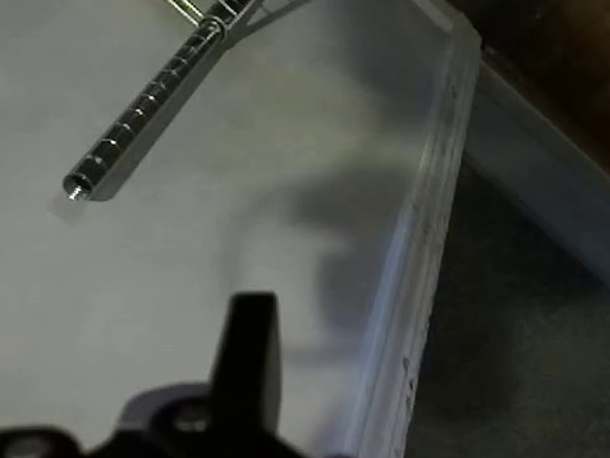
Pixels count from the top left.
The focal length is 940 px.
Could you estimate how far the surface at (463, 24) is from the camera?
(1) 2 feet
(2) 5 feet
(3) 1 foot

(2)

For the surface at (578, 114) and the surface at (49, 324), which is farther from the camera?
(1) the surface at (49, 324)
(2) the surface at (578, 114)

(2)

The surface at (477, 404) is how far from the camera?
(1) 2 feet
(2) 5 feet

(2)

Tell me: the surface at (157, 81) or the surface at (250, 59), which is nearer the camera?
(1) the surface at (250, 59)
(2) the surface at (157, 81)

(2)

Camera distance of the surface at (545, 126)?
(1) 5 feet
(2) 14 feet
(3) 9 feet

(1)

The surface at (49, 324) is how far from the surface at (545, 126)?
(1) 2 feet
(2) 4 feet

(2)

